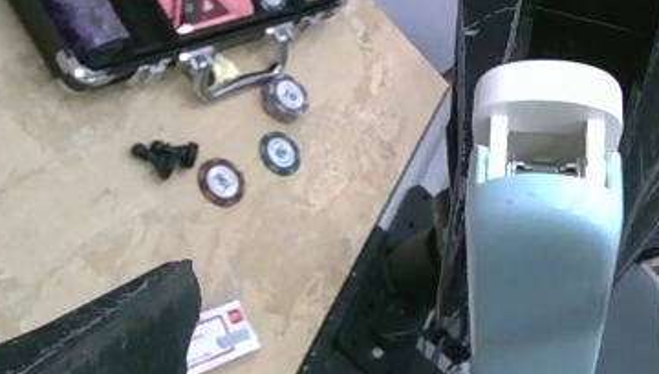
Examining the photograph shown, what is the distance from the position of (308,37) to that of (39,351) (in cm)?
67.9

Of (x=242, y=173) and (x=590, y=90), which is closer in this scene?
(x=590, y=90)

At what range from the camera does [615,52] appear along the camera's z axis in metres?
0.215

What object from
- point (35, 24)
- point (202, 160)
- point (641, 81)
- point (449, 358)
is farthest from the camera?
point (449, 358)

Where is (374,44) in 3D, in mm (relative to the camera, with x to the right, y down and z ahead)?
(49, -148, 822)

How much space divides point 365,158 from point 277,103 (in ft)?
0.349

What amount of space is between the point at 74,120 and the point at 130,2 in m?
0.098

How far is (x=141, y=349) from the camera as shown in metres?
0.128

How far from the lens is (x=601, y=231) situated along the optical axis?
132 mm

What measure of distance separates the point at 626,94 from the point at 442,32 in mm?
695

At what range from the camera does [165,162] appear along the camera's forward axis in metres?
0.601

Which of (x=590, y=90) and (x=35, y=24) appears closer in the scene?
(x=590, y=90)

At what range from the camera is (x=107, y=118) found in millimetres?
601

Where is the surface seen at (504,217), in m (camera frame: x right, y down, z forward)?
(0.030, 0.005, 0.134)

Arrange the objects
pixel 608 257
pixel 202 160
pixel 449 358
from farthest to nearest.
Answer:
pixel 449 358 → pixel 202 160 → pixel 608 257

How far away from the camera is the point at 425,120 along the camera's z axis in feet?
2.720

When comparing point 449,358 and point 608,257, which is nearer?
point 608,257

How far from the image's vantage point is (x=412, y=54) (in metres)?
0.860

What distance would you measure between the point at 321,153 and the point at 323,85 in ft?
0.240

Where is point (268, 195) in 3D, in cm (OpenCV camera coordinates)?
(-4.7, 0.6, 66.4)

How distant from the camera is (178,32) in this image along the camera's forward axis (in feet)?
2.090

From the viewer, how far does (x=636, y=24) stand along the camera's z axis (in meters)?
0.208

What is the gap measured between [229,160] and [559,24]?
457 millimetres
